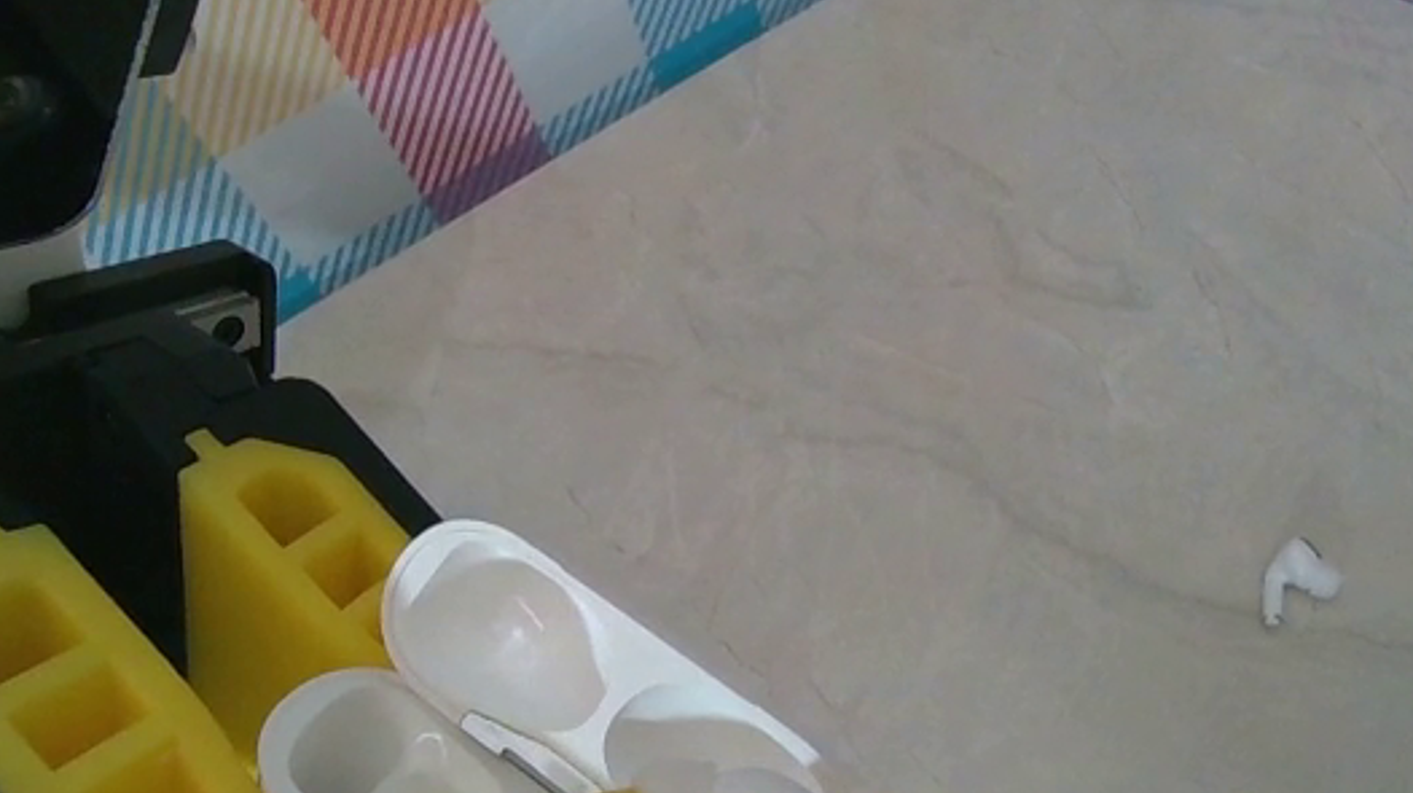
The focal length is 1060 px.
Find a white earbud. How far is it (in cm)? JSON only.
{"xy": [1301, 571], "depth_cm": 36.9}
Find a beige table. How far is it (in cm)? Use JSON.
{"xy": [1073, 221], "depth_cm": 50.4}
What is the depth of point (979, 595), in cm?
40.4
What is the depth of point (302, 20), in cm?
56.9
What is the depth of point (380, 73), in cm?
60.9
